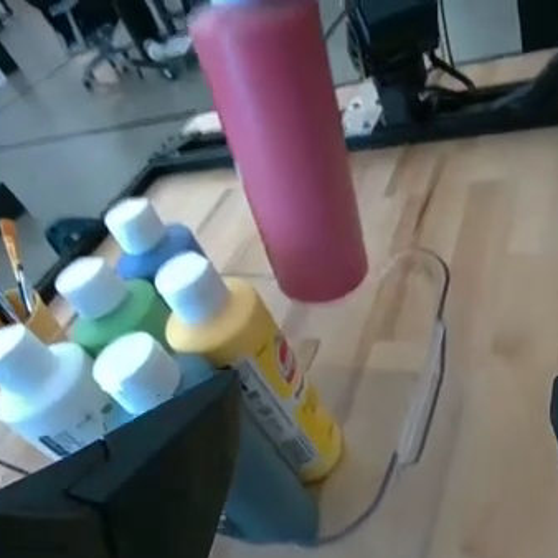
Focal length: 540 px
[INFO] the white cap near (x=89, y=286) est. width: 0.032 m
[INFO] depth at the white cap near (x=89, y=286): 0.268 m
